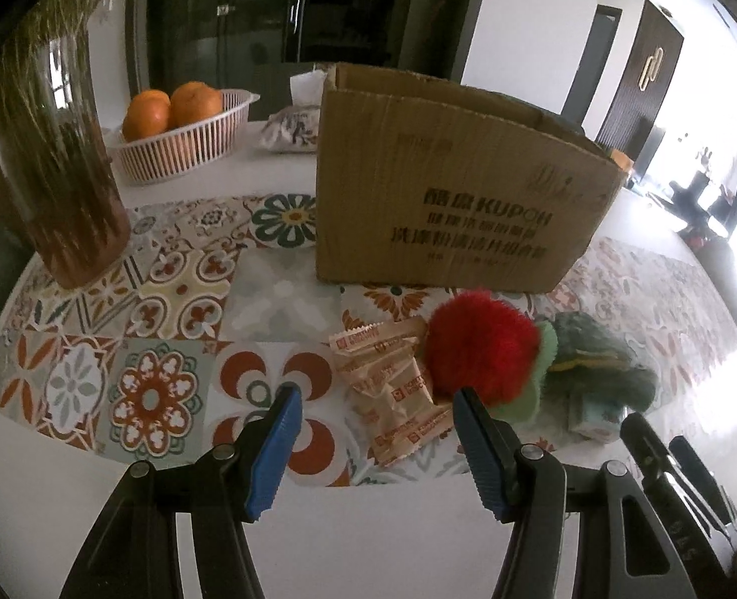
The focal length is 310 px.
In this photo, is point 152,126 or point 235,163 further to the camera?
point 235,163

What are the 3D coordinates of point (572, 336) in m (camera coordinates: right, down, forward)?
(0.150, 0.025, 0.190)

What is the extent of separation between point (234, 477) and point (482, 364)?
140mm

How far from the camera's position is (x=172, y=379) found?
0.602 ft

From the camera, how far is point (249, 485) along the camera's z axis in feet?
0.206

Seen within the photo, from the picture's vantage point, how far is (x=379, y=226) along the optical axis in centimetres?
20.8

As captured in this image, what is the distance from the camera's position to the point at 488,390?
16.5cm

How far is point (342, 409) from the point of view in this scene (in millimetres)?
189

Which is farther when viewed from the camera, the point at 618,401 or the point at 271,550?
the point at 618,401

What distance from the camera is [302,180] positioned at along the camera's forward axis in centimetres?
35.9

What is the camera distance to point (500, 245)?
0.224 meters

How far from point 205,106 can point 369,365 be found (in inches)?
15.13

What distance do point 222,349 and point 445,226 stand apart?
183 millimetres

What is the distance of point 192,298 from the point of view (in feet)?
0.752

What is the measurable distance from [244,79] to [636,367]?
165.8 cm

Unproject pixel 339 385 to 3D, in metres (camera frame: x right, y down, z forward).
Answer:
(-0.019, 0.057, 0.200)

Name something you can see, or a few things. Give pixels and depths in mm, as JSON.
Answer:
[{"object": "soft tissue pouch", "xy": [291, 129], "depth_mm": 377}, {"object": "open cardboard box", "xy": [456, 184], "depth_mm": 182}, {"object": "pale green leaf", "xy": [527, 402], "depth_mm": 166}, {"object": "dark green plush cloth", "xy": [601, 360], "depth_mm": 168}]

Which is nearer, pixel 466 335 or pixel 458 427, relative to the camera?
pixel 458 427
